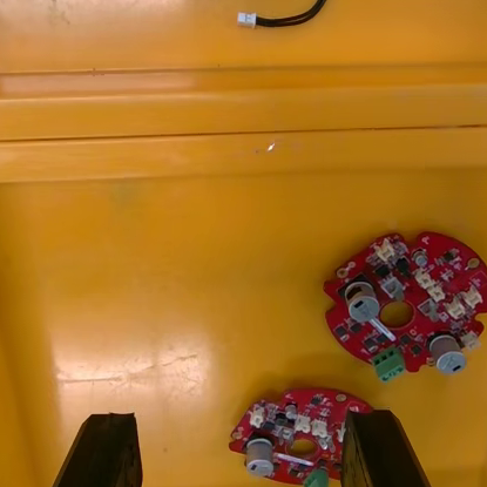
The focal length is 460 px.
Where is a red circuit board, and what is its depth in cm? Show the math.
Location: (440, 284)
Edges: (332, 331), (486, 268)
Apparent size = √((486 - 332)² + (331 - 268)²) = 166 px
Real size ≈ 9.0 cm
Depth = focal length × real size / apparent size = 460 × 9.0 / 166 = 24.9 cm
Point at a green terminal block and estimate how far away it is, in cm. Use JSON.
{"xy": [315, 485], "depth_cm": 29.2}
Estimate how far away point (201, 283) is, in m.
0.254
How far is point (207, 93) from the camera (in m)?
0.161
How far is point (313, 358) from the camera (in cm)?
27.5
